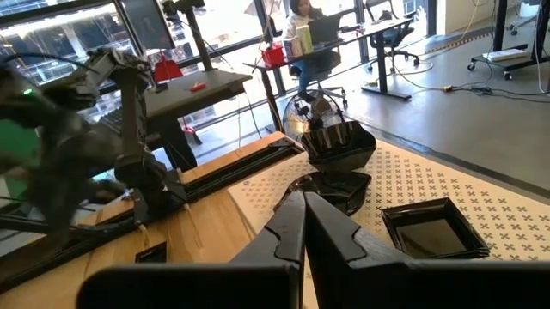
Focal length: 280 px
If I'm looking through this camera, how far away is the small square plate at [434, 230], in meters? -> 0.24
how about point [187, 217], is it farther than 0.9 m from the camera -> no
What's the 3D distance the small square plate at [434, 230] to point [174, 271], in meters? -> 0.26
How far away does point [531, 131] sit from the point where this was shot, in meters? -> 1.97
Point [182, 47] is how far from the camera, in meters? -> 3.28
Estimate depth: point [174, 271]. (Unit: meters) -> 0.03
Guess how far point [301, 51] is from the lens. (Unit: meters) -> 2.35
Along the viewing direction, how far away is point [157, 21], in meters? -> 1.05
